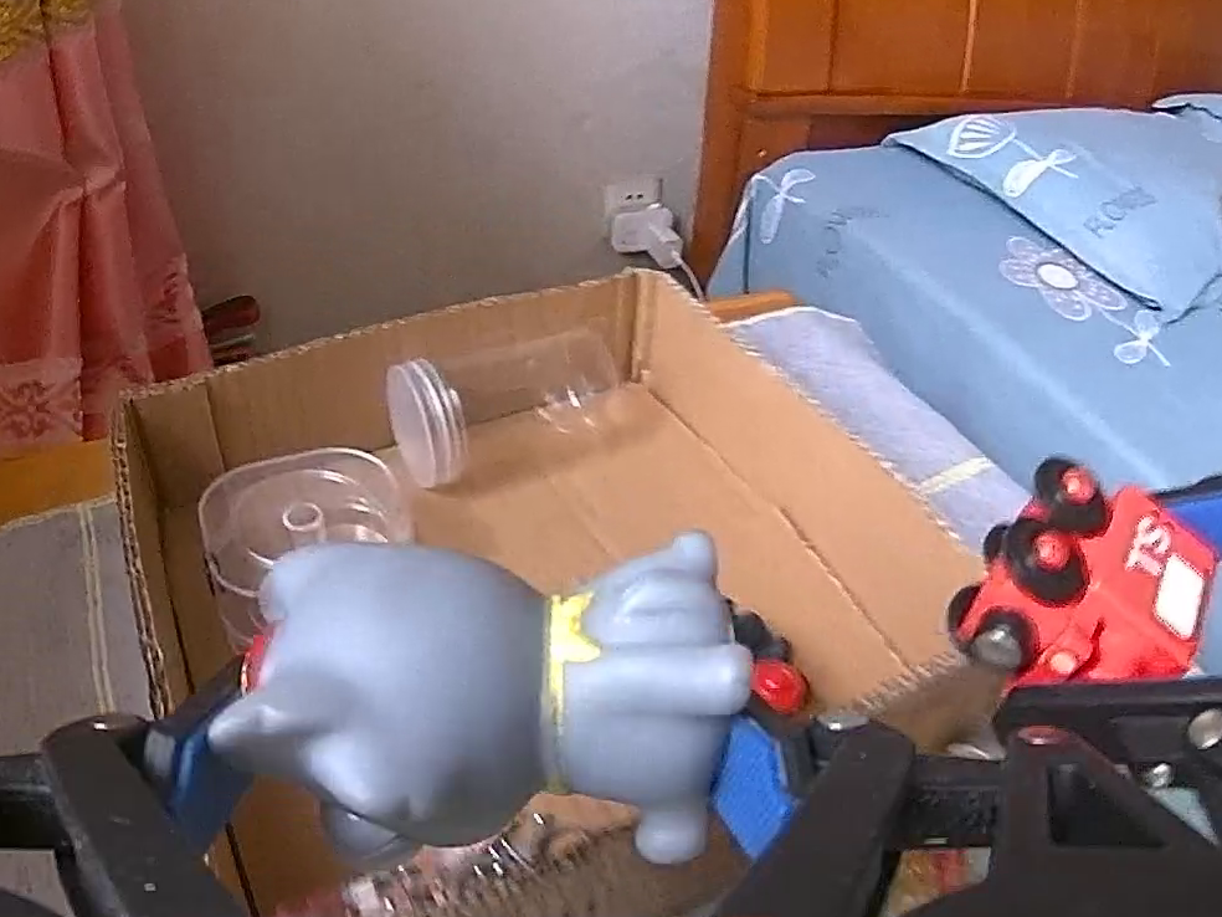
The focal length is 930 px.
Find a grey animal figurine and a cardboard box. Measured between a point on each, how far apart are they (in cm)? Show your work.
Grey animal figurine: at (419, 688), depth: about 11.3 cm
Cardboard box: at (709, 442), depth: about 41.1 cm
Offset in the image plane: about 11.7 cm
Depth offset = 41.1 - 11.3 = 29.8 cm
Total distance = sqrt(offset in the image plane^2 + depth offset^2) = sqrt(11.7^2 + 29.8^2) = 32.0 cm
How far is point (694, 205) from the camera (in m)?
1.278
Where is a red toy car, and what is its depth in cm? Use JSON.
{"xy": [1095, 588], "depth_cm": 14.6}
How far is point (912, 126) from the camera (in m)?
1.062
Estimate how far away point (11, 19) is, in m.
0.549
